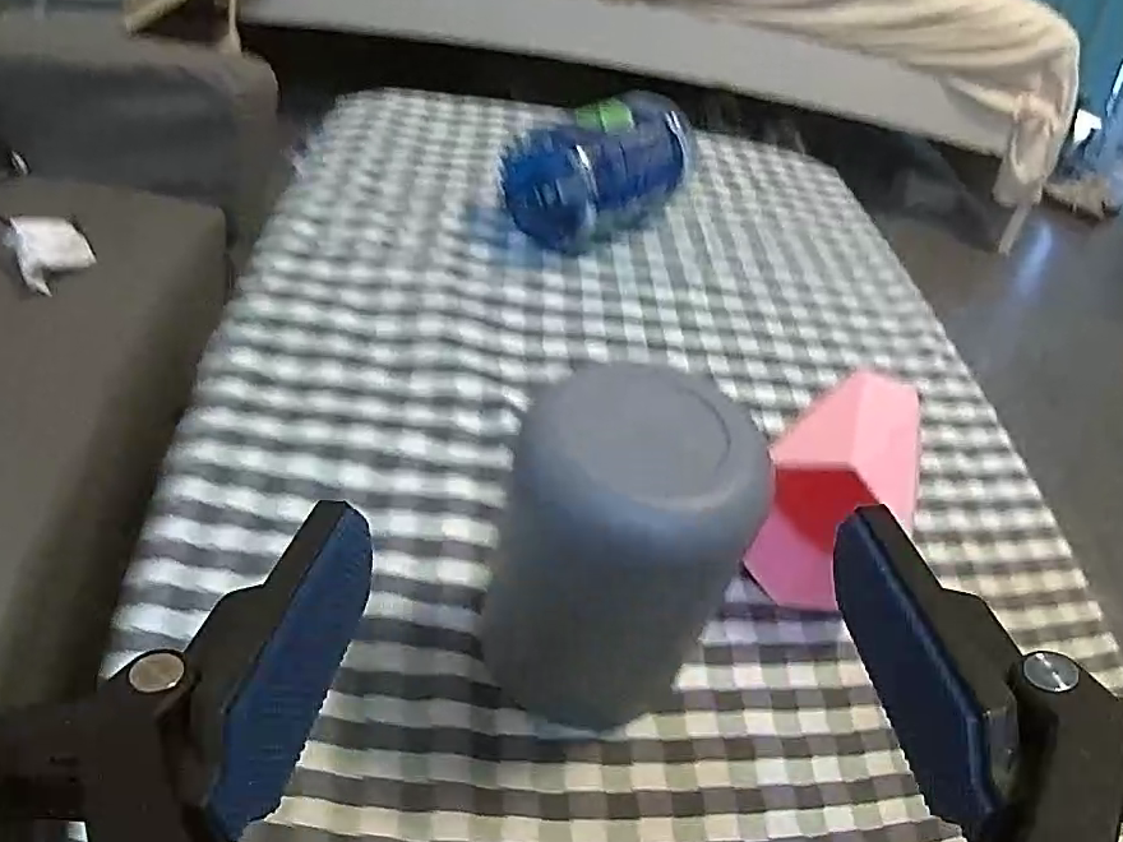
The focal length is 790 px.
Is the width of the grey metal cup located at (x=639, y=482) under 30mm? (Y/N)
N
Which direction, right or left, would a robot push the grey metal cup located at (x=639, y=482) to get it to the pink block located at (x=853, y=453)?
right
